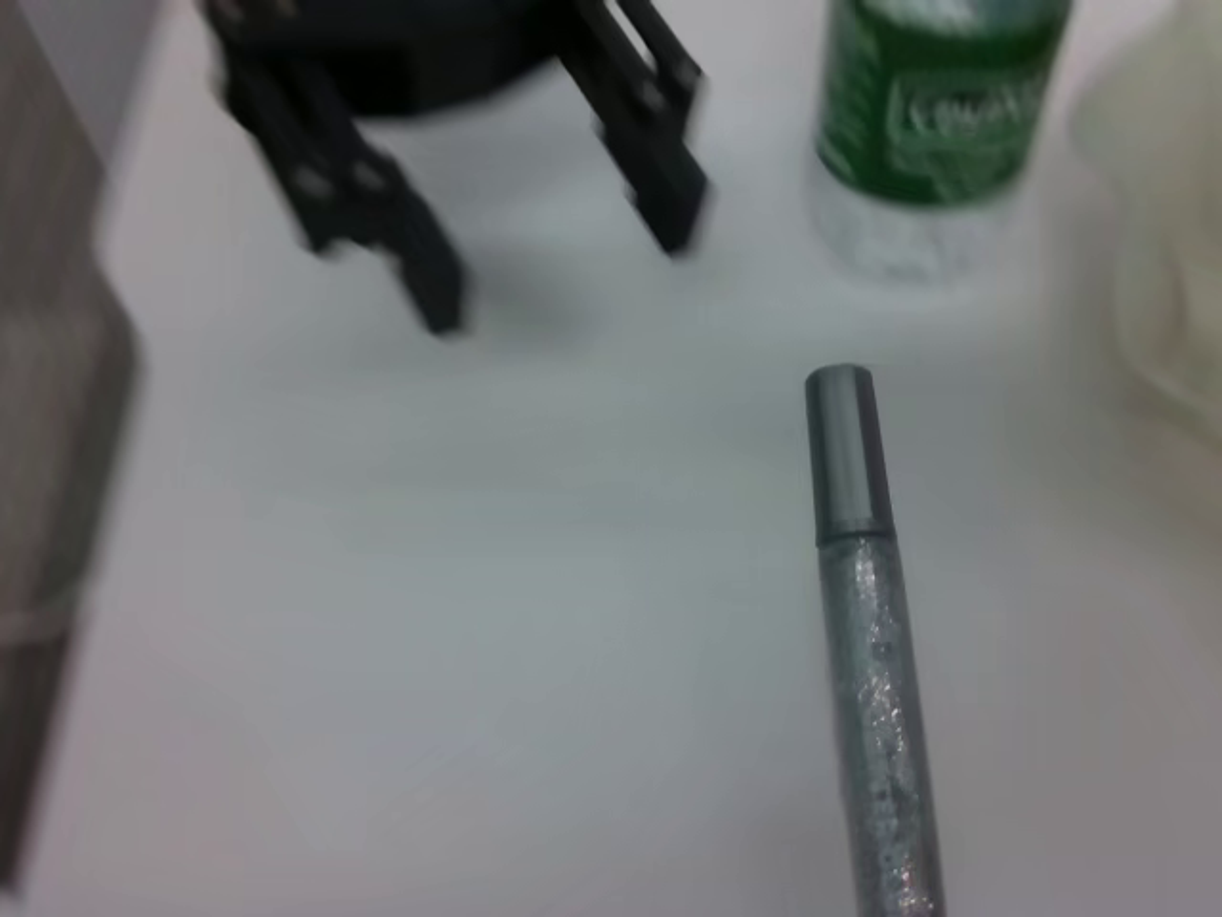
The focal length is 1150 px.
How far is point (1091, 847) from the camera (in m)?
0.240
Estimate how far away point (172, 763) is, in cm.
26.0
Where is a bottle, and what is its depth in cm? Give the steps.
Position in the image: (936, 85)
Opposite edges: (819, 122), (1031, 145)
Apparent size = √((1031 − 819)² + (145 − 122)²) = 213 px
True size ≈ 5.4 cm
Distance = focal length × true size ÷ apparent size = 1150 × 5.4 ÷ 213 = 29.2 cm
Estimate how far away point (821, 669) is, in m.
0.266
